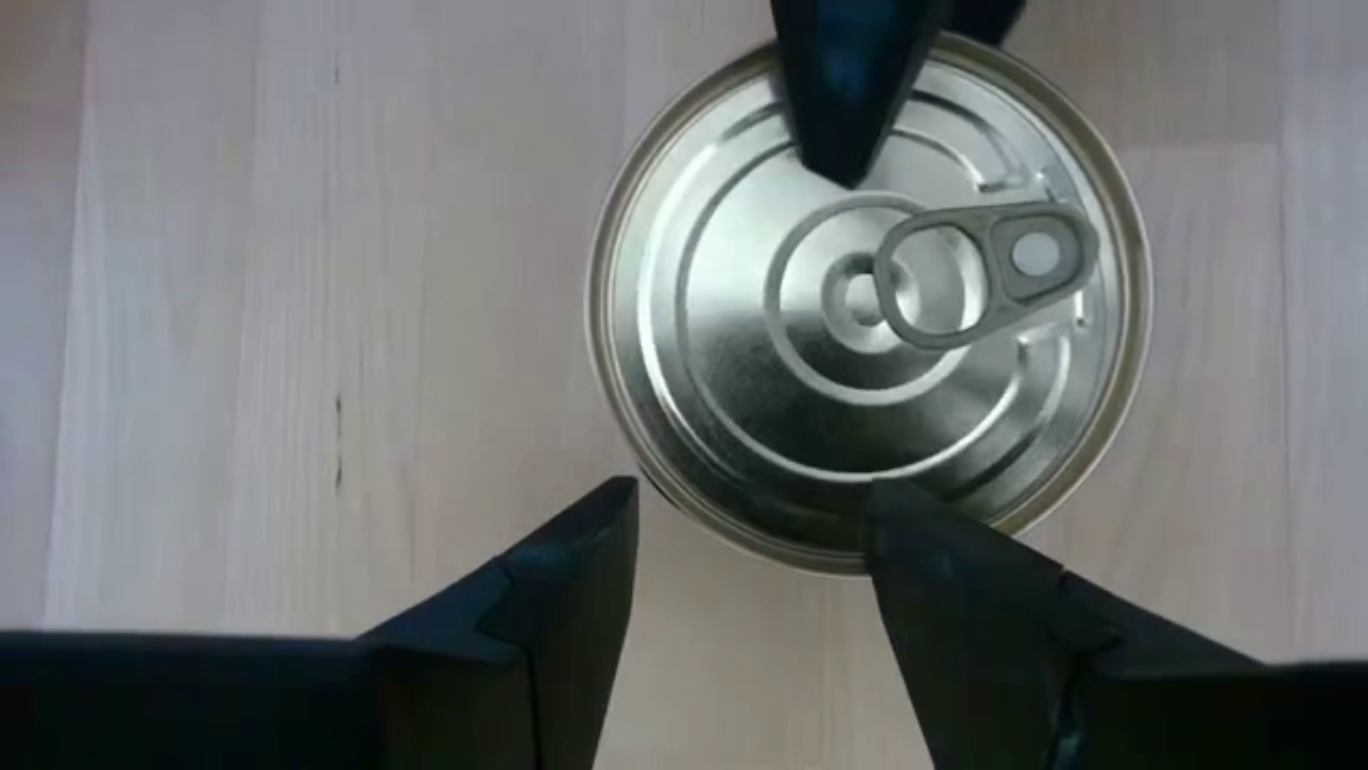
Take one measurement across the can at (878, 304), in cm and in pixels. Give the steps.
True size ≈ 7.9 cm
Endpoints: (588, 325), (1149, 286)
Size in the image = √((1149 − 588)² + (325 − 286)²) = 562 px
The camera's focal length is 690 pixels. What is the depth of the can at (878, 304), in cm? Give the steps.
Distance from the camera = focal length × true size ÷ size in the image = 690 × 7.9 ÷ 562 = 9.7 cm
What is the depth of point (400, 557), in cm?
14.4
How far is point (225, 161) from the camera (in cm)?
14.9
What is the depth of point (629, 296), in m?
0.099
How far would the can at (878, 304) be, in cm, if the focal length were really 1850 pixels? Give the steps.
Distance from the camera = focal length × true size ÷ size in the image = 1850 × 7.9 ÷ 562 = 26.0 cm
